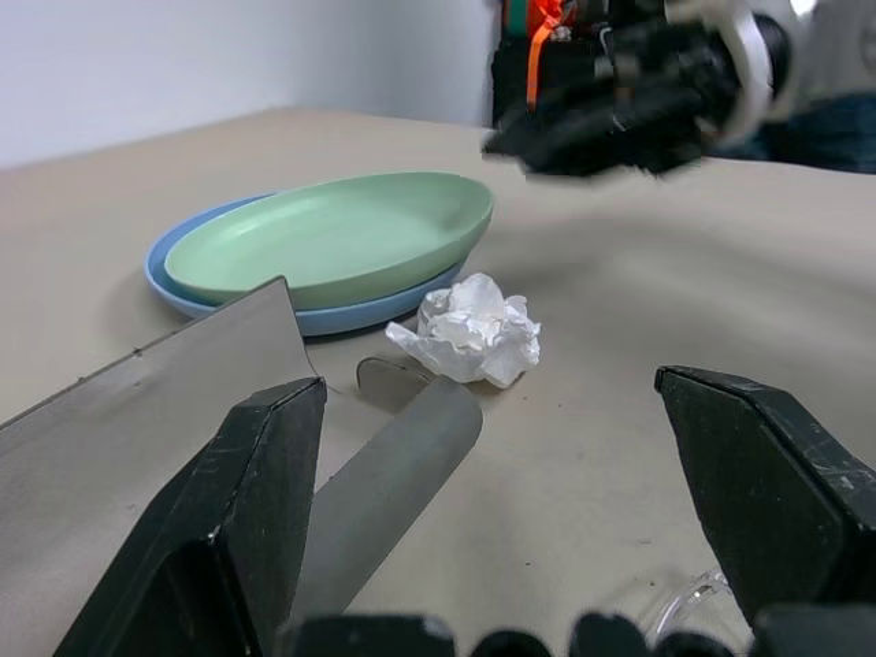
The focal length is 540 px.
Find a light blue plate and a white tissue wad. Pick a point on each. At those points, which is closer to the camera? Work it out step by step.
Light blue plate: at (370, 314), depth ≈ 27.1 cm
White tissue wad: at (475, 334), depth ≈ 23.0 cm
Compare the depths: 23.0 < 27.1
Closer to the camera: white tissue wad
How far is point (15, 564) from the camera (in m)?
0.160
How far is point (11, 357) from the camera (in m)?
0.267
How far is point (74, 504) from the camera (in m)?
0.169
